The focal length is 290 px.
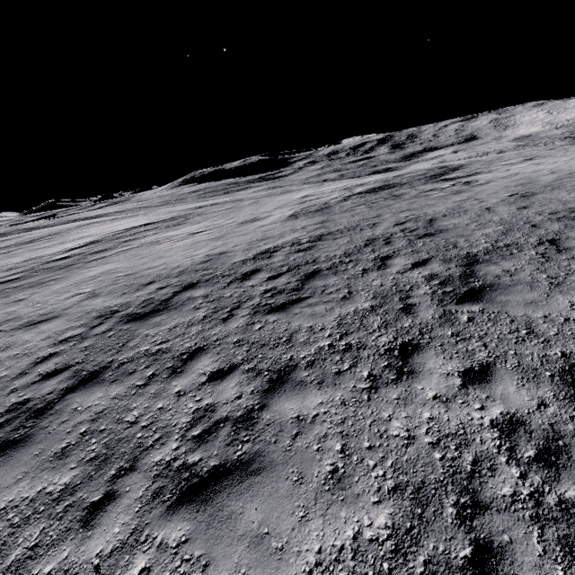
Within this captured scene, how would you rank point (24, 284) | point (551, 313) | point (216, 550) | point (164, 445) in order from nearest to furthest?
point (216, 550), point (164, 445), point (551, 313), point (24, 284)

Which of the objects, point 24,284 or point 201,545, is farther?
point 24,284

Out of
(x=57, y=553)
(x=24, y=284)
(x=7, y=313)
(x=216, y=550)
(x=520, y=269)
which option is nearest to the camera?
(x=216, y=550)

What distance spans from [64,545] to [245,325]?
4222 mm

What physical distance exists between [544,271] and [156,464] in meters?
8.15

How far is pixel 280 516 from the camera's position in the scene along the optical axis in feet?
9.96

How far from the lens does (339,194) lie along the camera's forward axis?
75.9 ft

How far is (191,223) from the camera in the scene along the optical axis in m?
23.5

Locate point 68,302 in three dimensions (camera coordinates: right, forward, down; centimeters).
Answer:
(-801, 1052, 54)

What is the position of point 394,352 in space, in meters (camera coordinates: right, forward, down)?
(1.82, 4.89, 1.11)

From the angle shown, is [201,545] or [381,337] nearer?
[201,545]

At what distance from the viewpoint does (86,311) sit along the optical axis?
368 inches

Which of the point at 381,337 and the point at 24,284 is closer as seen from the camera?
the point at 381,337

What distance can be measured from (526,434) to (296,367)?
123 inches

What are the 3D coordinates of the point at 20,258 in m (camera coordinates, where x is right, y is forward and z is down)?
(-22.54, 24.25, -2.46)

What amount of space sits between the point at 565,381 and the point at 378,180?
2731 cm

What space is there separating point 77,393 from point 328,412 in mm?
4896

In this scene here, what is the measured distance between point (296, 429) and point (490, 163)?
29.5m

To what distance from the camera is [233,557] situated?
2.80m

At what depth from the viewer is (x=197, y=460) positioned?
12.5 ft

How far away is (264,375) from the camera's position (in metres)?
5.01

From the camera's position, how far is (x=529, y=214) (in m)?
9.48

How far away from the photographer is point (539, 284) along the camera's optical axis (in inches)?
230
